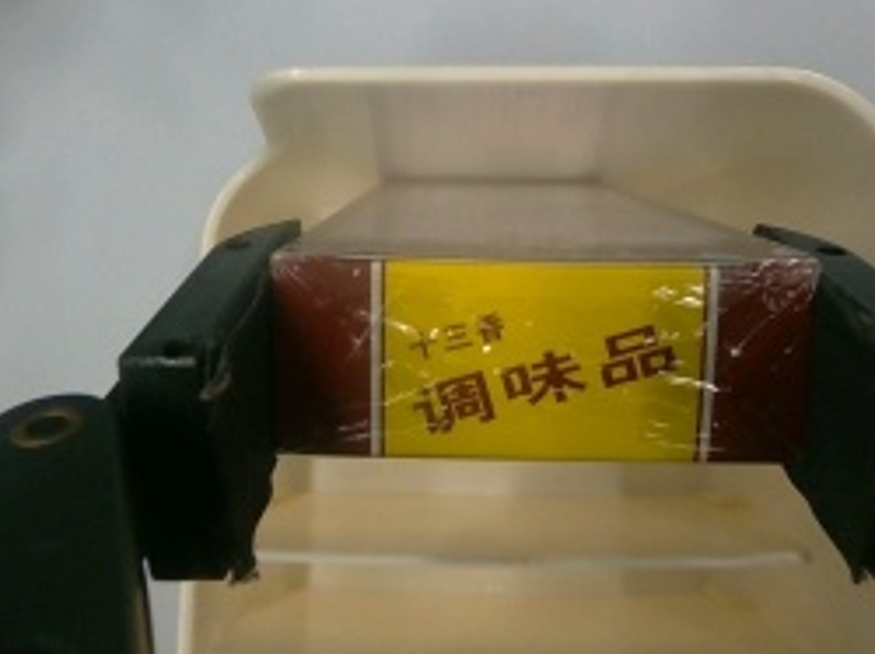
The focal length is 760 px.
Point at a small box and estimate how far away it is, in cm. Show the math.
Pixel: (526, 323)
Opposite edges: (278, 321), (810, 321)
Span in the image = 810 - 278 = 532 px
Real span ≈ 5.7 cm
Distance from the camera = focal length * real span / span in the image = 760 * 5.7 / 532 = 8.1 cm
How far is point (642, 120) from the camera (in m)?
0.155
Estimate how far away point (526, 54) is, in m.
0.240
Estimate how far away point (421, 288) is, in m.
0.079
